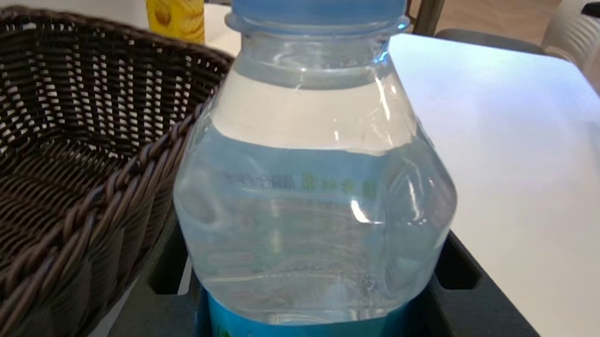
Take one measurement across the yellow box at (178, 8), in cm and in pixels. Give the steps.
Real size ~ 7.0 cm
Edges: (146, 8), (203, 8)
Size in the image = 203 - 146 = 57 px
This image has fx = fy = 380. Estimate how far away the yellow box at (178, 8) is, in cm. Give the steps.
Distance from the camera = focal length * real size / size in the image = 380 * 7.0 / 57 = 46.7 cm
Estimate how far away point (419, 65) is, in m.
0.534
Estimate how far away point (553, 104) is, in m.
0.464
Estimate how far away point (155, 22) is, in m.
0.484
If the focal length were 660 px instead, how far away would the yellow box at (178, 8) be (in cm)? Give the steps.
Distance from the camera = focal length * real size / size in the image = 660 * 7.0 / 57 = 81.1 cm
